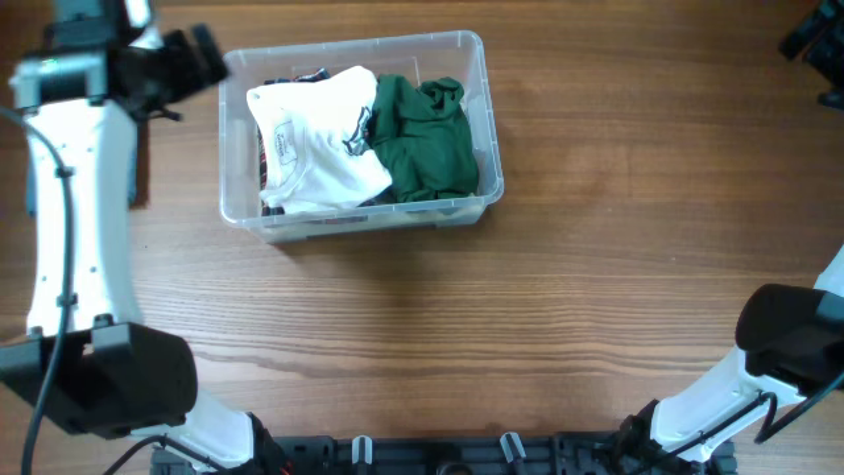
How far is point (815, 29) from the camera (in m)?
0.61
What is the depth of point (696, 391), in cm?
62.1
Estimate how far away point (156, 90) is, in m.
0.59
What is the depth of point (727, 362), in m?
0.57
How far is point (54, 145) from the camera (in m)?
0.45
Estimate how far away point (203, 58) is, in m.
0.65
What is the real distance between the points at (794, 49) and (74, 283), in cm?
69.6
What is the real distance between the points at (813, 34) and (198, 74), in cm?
63.5
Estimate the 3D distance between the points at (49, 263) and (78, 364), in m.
0.09
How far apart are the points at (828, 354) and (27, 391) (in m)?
0.60
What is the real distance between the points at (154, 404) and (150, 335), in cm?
6.5
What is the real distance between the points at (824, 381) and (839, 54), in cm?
32.6
